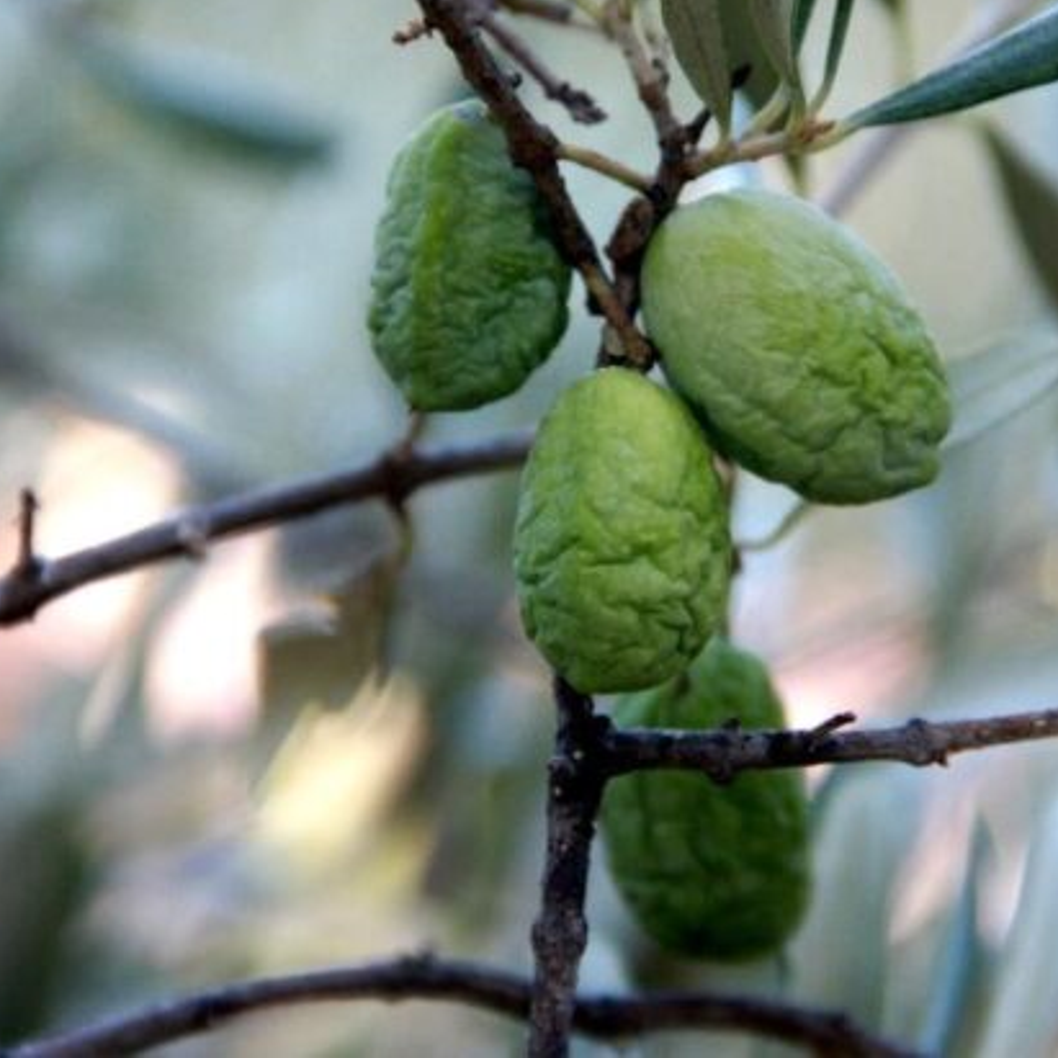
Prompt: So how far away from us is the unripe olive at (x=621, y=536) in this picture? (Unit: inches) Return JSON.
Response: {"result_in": 8.3}

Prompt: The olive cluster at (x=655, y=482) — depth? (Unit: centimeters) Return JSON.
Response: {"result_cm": 21.1}

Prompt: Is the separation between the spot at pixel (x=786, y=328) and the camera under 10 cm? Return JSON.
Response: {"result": false}

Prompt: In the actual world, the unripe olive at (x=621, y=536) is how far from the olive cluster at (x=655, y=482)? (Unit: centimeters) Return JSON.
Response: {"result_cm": 0.4}

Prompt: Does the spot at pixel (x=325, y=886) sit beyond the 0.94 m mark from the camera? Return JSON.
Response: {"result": false}

